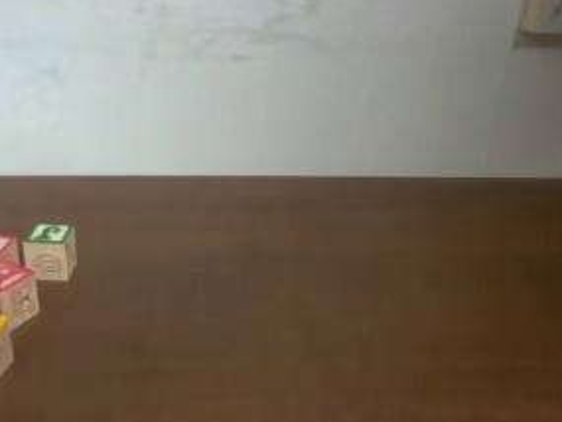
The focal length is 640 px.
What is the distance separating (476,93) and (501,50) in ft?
0.140

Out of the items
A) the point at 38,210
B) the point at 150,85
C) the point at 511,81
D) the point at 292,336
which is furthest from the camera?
the point at 511,81

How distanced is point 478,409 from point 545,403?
4.0cm

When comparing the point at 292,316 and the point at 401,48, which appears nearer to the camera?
the point at 292,316

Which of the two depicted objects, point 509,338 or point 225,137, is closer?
point 509,338

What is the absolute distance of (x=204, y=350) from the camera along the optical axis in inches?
15.17

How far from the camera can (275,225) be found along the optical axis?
0.546 m

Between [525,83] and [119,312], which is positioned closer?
[119,312]

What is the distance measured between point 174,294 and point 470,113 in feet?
1.187

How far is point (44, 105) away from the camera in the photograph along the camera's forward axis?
571 millimetres

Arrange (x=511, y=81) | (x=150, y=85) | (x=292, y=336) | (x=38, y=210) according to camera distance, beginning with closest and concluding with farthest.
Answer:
1. (x=292, y=336)
2. (x=38, y=210)
3. (x=150, y=85)
4. (x=511, y=81)

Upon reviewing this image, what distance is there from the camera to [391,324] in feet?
1.414

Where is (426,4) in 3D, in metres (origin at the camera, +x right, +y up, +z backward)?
(0.124, 0.179, -0.597)

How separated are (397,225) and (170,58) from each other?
247mm

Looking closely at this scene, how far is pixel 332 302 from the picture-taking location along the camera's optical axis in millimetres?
449

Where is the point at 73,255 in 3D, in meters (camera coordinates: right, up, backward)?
(-0.151, -0.032, -0.450)

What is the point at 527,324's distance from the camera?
448mm

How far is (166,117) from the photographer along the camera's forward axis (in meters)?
0.597

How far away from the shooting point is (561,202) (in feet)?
2.112

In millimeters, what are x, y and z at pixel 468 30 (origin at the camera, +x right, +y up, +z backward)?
(164, 160, -614)

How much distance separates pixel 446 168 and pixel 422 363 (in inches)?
12.47

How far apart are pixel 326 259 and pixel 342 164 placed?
0.171m

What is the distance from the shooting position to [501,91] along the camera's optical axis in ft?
2.120
